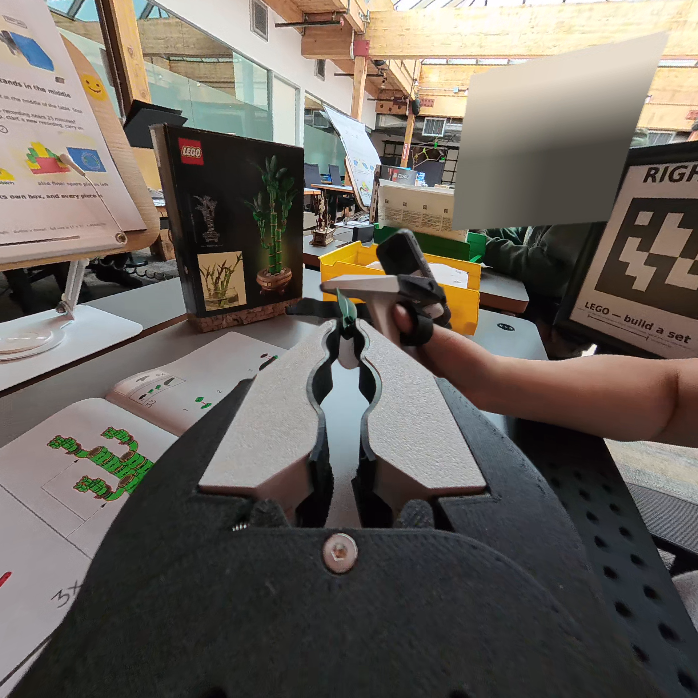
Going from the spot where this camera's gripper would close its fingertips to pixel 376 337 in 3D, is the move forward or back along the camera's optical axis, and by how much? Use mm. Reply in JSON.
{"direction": "back", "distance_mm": 36}

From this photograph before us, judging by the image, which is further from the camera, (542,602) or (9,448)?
(9,448)

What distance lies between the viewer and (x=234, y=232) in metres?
0.426

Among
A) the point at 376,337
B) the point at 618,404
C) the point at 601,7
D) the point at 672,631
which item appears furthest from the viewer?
the point at 601,7

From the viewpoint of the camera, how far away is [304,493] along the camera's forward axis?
0.073 metres

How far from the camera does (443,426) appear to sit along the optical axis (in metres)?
0.079

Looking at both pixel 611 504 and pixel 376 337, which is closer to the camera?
pixel 376 337

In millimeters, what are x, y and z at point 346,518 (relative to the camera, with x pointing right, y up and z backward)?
(-2, -136, -235)

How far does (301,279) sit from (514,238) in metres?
0.788

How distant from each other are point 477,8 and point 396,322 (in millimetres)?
7123

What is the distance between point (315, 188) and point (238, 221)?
4.394 metres

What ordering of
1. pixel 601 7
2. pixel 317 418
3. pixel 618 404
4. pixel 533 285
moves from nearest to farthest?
pixel 317 418
pixel 618 404
pixel 533 285
pixel 601 7

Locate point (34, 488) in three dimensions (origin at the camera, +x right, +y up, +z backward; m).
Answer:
(-0.242, -0.107, -0.226)

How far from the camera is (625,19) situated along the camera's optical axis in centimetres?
409.1

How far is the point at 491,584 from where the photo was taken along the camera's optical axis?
46 mm

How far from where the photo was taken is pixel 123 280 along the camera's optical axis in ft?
7.614

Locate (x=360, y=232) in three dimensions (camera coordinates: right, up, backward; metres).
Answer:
(0.040, 0.424, -1.066)

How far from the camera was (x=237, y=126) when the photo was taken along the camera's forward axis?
16.240 feet

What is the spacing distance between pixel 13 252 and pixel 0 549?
0.826 feet

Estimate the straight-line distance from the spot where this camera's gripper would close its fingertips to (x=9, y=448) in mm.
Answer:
322

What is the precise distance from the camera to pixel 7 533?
0.655 ft

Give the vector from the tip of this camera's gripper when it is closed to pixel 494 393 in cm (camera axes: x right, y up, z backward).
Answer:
(14.5, -5.8, -13.8)

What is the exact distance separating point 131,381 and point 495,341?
560 millimetres

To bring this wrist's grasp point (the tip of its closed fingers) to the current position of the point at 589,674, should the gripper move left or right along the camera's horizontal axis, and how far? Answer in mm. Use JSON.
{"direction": "right", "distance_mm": 32}

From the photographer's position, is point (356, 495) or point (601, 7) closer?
point (356, 495)

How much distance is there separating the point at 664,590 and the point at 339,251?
1.949ft

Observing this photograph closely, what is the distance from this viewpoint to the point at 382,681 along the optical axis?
0.038 meters
